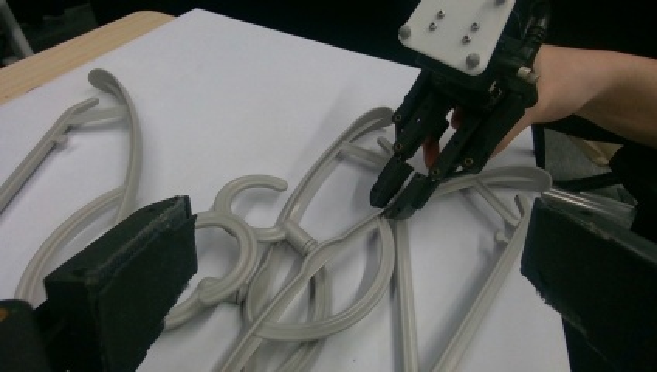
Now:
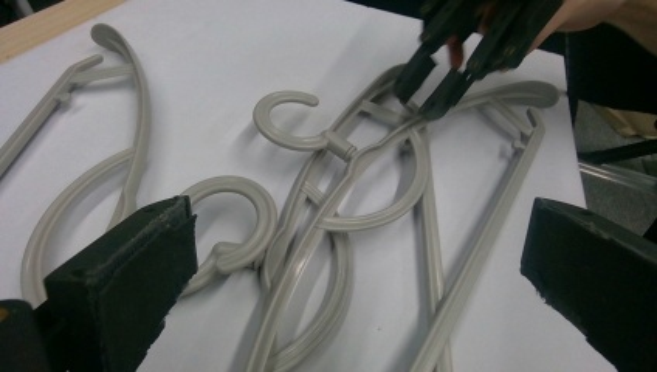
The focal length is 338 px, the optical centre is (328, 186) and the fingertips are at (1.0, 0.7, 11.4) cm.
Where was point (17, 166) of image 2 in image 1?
[15, 202]
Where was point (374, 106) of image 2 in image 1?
[353, 147]
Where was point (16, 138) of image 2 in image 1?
[16, 176]
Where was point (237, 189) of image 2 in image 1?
[222, 224]
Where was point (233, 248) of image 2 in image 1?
[217, 281]
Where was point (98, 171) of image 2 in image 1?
[91, 208]
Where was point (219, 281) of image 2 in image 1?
[202, 315]
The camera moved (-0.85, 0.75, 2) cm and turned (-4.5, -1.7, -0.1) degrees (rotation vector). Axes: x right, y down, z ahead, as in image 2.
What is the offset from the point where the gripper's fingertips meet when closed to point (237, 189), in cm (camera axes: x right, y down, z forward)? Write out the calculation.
Match in image 1: (222, 224)
Lens distortion: small
With the camera's turn undone = (222, 224) rotated by (4.5, 1.7, 0.1) degrees = (233, 197)
Parallax in y = 197 - 189 = 8 px, too small to triangulate
Depth by eye ≈ 22.6 cm
Right of the camera = (x - centre x) · depth / focal length = (237 - 328) · 22.6 / 338 = -6.1 cm
Down from the camera = (y - centre y) · depth / focal length = (189 - 186) · 22.6 / 338 = 0.2 cm
Offset = (right, down, depth) - fingertips = (-6.1, 0.2, 22.6) - (1.0, 0.7, 11.4) = (-7.1, -0.5, 11.2) cm
Would closing now pinch that exact spot? no
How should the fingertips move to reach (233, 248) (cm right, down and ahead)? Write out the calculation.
Match in image 1: (217, 281)
Lens distortion: small
With the camera's turn undone = (217, 281) rotated by (4.5, 1.7, 0.1) degrees = (230, 252)
Parallax in y = 252 - 248 = 4 px, too small to triangulate
Depth by eye ≈ 20.1 cm
Right of the camera = (x - centre x) · depth / focal length = (233 - 328) · 20.1 / 338 = -5.6 cm
Down from the camera = (y - centre y) · depth / focal length = (248 - 186) · 20.1 / 338 = 3.7 cm
Offset = (right, down, depth) - fingertips = (-5.6, 3.7, 20.1) - (1.0, 0.7, 11.4) = (-6.6, 3.0, 8.7) cm
Would closing now pinch that exact spot? no
